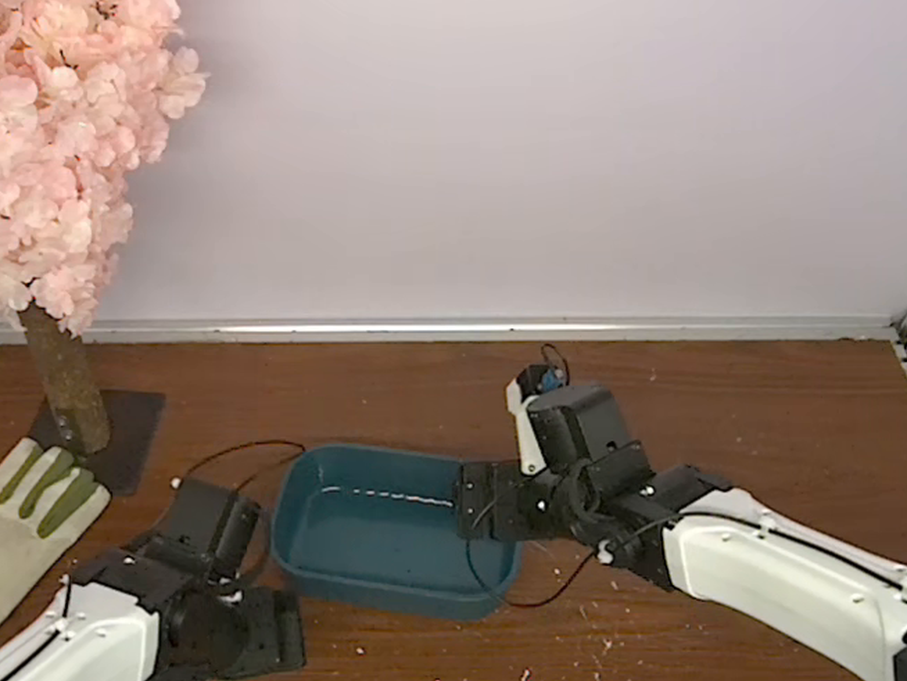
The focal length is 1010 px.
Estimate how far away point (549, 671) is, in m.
0.949
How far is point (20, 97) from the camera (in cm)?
63.9
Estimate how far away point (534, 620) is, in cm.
98.7
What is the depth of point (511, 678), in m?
0.945
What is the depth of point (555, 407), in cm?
72.6
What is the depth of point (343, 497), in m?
1.062
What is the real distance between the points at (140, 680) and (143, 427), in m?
0.563
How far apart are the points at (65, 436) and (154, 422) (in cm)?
10.6
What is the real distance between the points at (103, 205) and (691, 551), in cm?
49.8
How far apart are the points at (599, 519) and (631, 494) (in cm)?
3.0
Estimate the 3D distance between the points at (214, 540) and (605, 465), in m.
0.283
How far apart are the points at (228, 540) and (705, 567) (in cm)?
33.0
